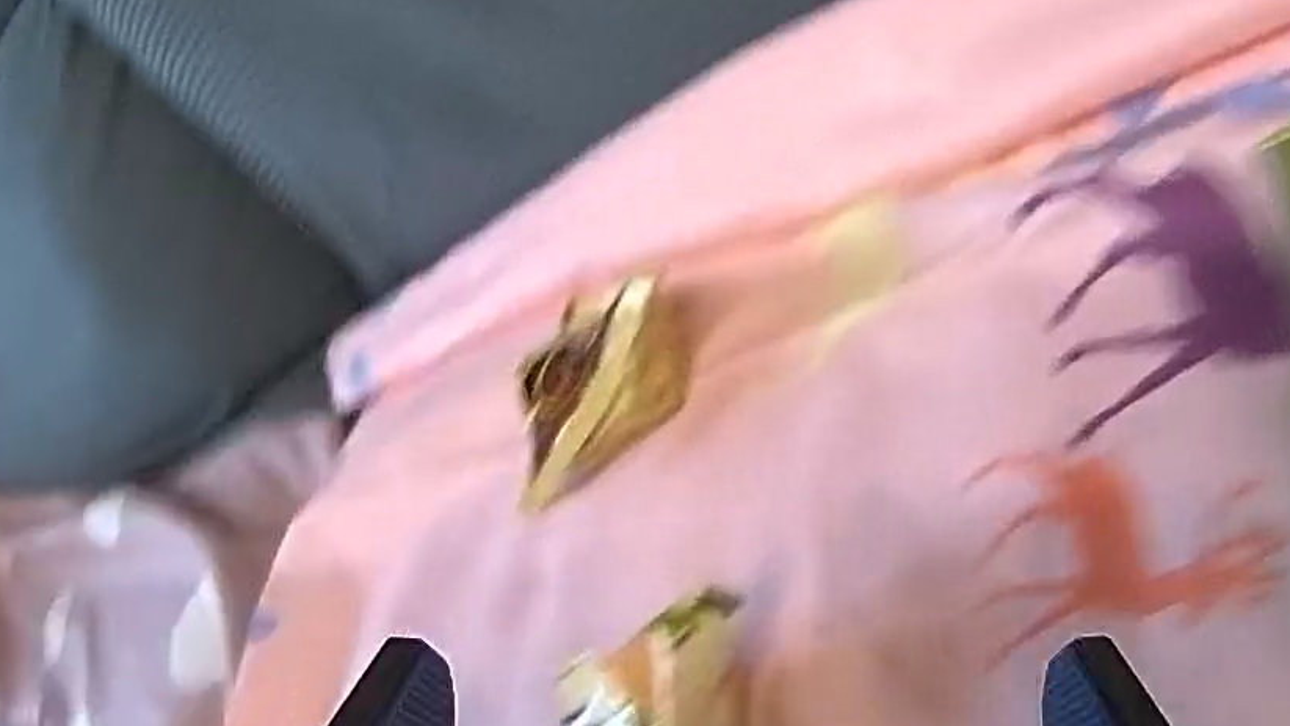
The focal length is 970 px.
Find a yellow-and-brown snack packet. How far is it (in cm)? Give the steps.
Pixel: (607, 378)
Edges: (551, 342), (629, 446)
Span in the image = √((629 − 551)² + (446 − 342)²) = 130 px
Actual span ≈ 4.4 cm
Distance from the camera = focal length × actual span / span in the image = 970 × 4.4 / 130 = 32.8 cm
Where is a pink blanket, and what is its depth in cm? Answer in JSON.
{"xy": [999, 392], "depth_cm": 25.7}
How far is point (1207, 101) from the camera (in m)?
0.258
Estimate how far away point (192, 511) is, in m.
0.525
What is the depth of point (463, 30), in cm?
36.4
